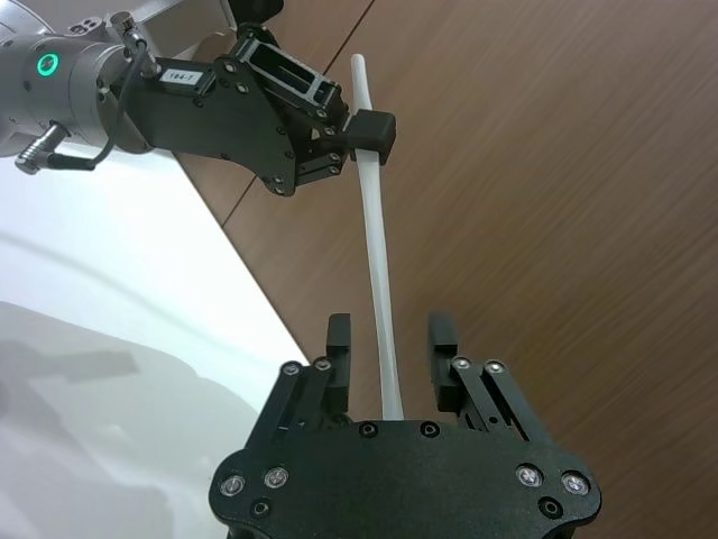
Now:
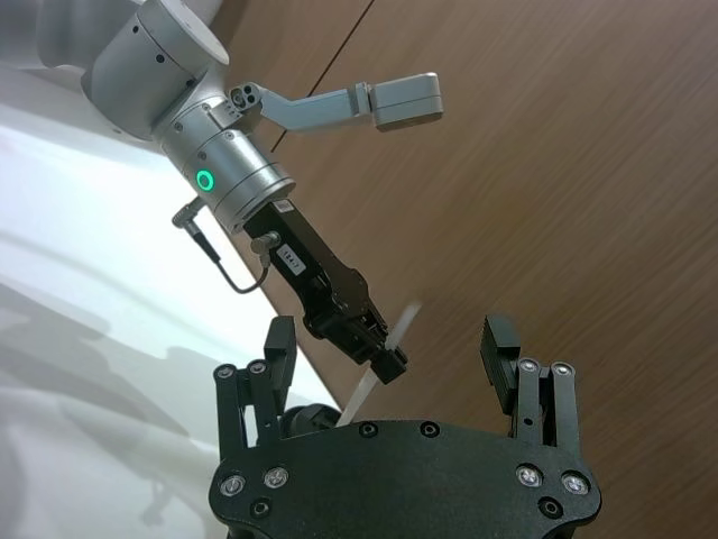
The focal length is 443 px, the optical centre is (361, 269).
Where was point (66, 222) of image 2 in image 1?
[68, 224]
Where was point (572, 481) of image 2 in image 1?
on the gripper
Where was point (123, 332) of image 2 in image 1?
[125, 334]
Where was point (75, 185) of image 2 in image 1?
[77, 187]
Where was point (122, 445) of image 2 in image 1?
[123, 446]
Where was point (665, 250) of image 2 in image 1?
[665, 252]
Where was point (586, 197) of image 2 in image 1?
[585, 198]
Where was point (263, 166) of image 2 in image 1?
moved
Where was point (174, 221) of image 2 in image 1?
moved
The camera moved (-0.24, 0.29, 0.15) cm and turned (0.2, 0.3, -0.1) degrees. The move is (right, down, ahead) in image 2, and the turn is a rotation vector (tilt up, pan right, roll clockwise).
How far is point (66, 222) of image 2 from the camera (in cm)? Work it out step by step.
Same point in image 1: (68, 224)
Lens distortion: small
Without the rotation = (68, 224) rotated by (-0.2, -0.3, 0.1) degrees = (65, 225)
Parallax in y = 225 - 222 = 3 px, too small to triangulate
Depth: about 54.5 cm
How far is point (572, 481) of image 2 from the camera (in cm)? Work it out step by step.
Same point in image 1: it moves with the camera, so can't triangulate
Depth: about 10.7 cm
